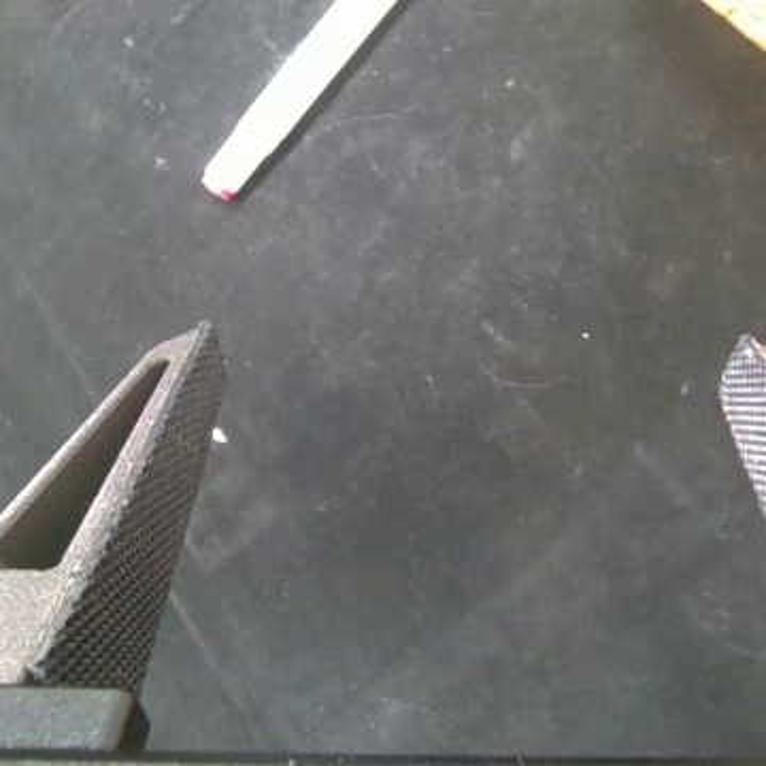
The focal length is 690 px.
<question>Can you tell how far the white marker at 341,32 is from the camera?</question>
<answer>30.3 cm.</answer>
